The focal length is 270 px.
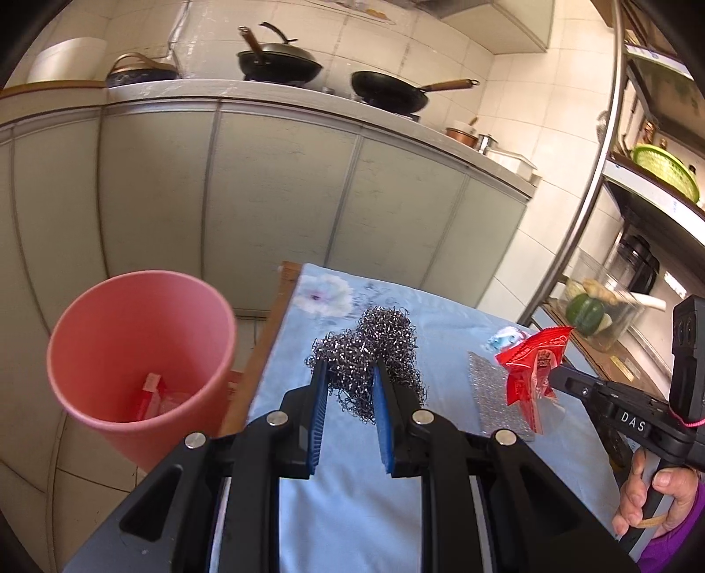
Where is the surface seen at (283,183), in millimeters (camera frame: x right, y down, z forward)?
(-183, -317, 682)

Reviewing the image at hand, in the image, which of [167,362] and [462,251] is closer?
[167,362]

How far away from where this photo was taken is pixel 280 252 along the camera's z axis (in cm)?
80.6

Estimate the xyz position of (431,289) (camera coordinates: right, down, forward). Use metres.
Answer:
(0.322, -0.037, 1.060)

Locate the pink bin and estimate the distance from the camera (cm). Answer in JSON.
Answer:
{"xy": [141, 353], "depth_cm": 30.5}

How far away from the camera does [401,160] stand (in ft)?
2.360

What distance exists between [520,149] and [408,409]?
52.06 inches

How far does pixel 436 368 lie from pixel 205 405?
9.97 inches

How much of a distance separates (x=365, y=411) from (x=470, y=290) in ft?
3.660

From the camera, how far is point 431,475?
5.3 cm

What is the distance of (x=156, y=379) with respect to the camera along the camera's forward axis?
1.076 ft

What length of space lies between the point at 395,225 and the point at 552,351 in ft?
2.406

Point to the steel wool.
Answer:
(375, 353)

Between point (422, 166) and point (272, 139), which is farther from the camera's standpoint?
point (422, 166)

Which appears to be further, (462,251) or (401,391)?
(462,251)

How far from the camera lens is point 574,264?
0.469 m

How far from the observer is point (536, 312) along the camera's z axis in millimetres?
529

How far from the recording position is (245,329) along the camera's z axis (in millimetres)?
923

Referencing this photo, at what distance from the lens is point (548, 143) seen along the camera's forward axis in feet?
2.523
